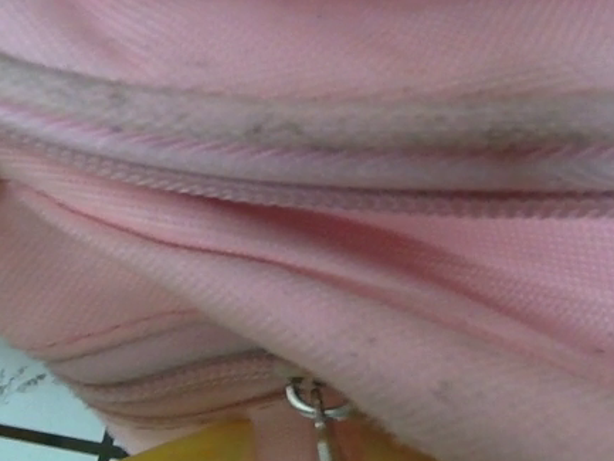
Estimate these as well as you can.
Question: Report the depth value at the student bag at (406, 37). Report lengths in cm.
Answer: Depth: 6.8 cm.

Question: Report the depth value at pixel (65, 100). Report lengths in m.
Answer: It's about 0.065 m away.

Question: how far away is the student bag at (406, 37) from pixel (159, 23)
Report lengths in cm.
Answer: approx 3.1 cm

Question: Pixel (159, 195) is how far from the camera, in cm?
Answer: Around 6.8 cm.

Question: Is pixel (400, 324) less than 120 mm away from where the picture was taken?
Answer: yes

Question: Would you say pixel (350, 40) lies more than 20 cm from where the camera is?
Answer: no

